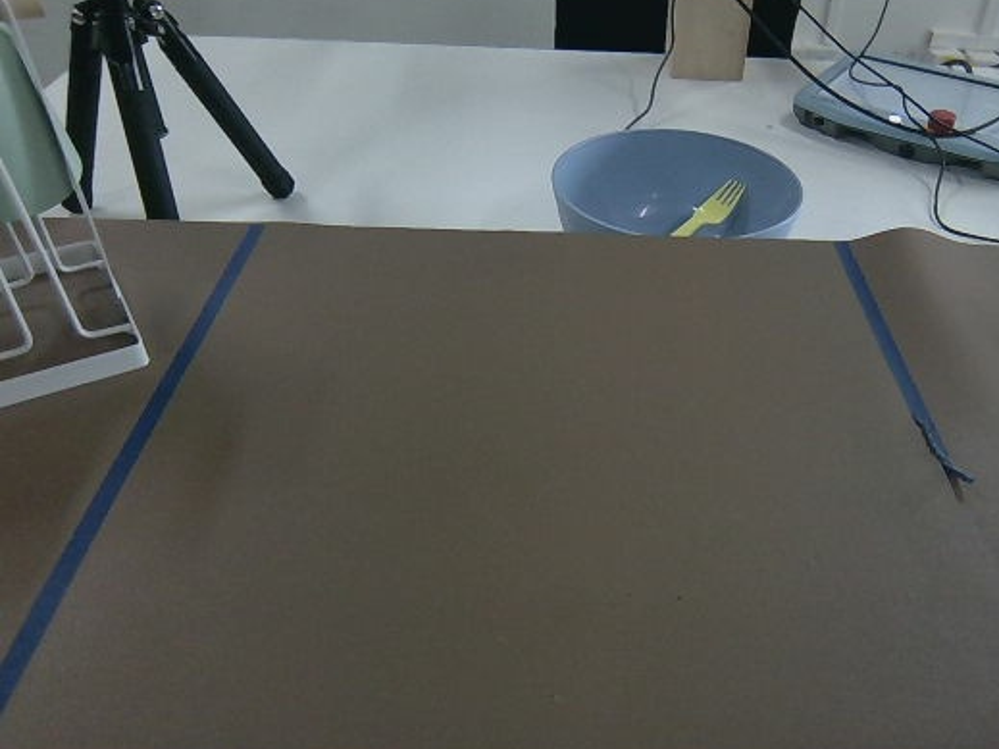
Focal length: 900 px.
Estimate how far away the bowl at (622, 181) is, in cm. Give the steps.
Actual span ≈ 19.4 cm
Opposite edges: (551, 178), (799, 186)
Span in pixels = √((799 - 551)² + (186 - 178)²) = 248 px
Depth = focal length × actual span / span in pixels = 900 × 19.4 / 248 = 70.4 cm
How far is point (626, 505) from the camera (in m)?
0.42
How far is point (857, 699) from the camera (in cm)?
34.8
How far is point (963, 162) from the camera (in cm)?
94.8
